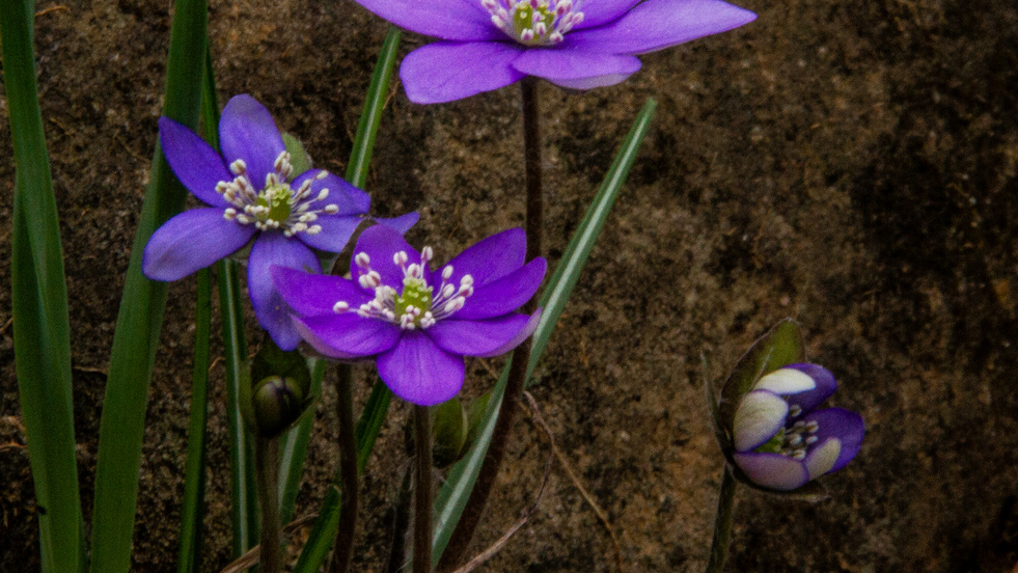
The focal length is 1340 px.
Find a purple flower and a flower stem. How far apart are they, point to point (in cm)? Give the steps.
Purple flower: pixel (531, 4), depth ≈ 9.3 cm
Flower stem: pixel (520, 351), depth ≈ 9.5 cm
Gap in the image plane ≈ 2.4 cm
Depth gap = 9.5 - 9.3 = 0.2 cm
Total distance = √(gap in the image plane² + depth gap²) = √(2.4² + 0.2²) = 2.4 cm
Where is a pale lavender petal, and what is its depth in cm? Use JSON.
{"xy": [660, 26], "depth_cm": 9.1}
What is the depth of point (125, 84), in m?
0.138
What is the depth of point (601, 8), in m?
0.098
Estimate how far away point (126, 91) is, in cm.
13.8
